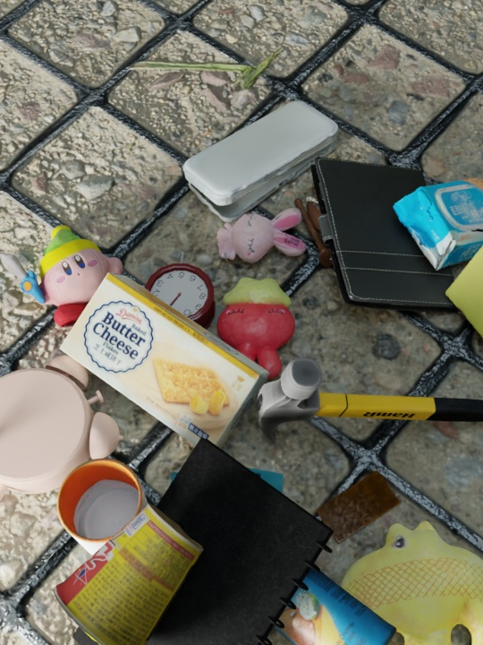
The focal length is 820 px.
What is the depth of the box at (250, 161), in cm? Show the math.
Edge pixels: (198, 199), (325, 114)
Actual span ≈ 19.8 cm
Apparent span = √((325 - 198)² + (199 - 114)²) = 153 px
Depth = focal length · actual span / apparent span = 820 · 19.8 / 153 = 106.1 cm
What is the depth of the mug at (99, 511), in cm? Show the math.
Edge pixels: (65, 530), (131, 468)
Actual span ≈ 9.1 cm
Apparent span = √((131 - 65)² + (530 - 468)²) = 91 px
Depth = focal length · actual span / apparent span = 820 · 9.1 / 91 = 82.0 cm
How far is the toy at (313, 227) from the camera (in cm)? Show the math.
Edge pixels: (299, 197), (330, 267)
Actual span ≈ 9.5 cm
Apparent span = √((330 - 299)² + (267 - 197)²) = 77 px
Depth = focal length · actual span / apparent span = 820 · 9.5 / 77 = 101.2 cm
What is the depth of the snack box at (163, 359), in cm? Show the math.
Edge pixels: (85, 307), (242, 412)
Actual span ≈ 20.9 cm
Apparent span = √((242 - 85)² + (412 - 307)²) = 189 px
Depth = focal length · actual span / apparent span = 820 · 20.9 / 189 = 90.7 cm
